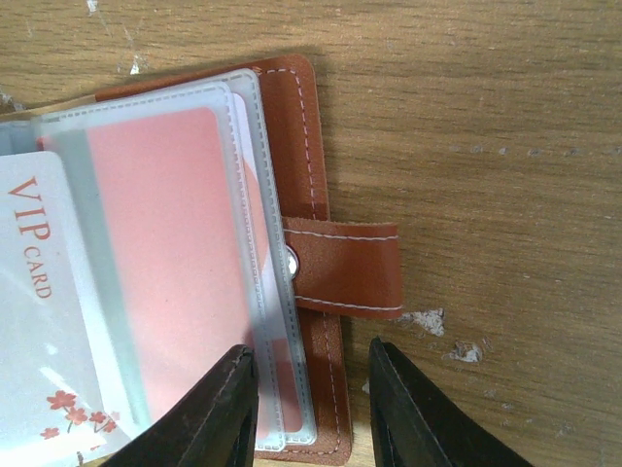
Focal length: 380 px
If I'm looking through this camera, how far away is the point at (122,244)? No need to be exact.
10 centimeters
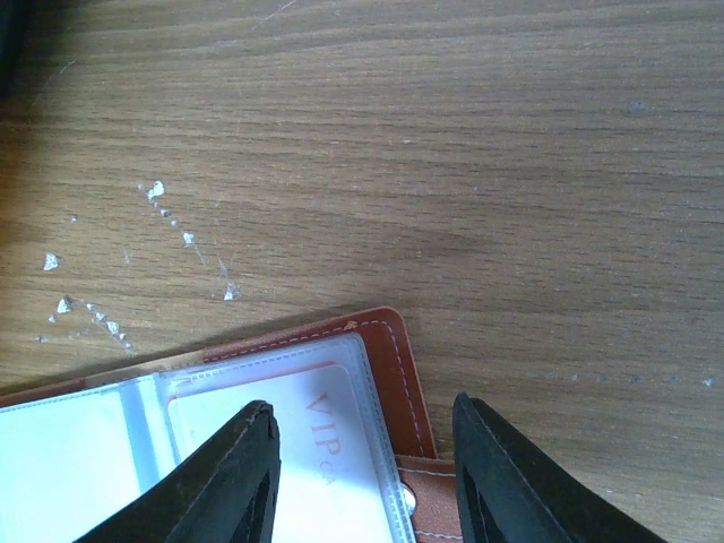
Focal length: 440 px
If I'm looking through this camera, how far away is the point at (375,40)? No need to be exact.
12 centimeters
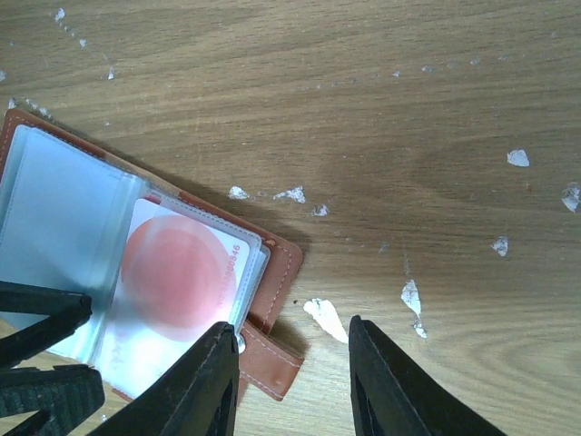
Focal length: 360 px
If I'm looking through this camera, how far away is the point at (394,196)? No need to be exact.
13 centimeters
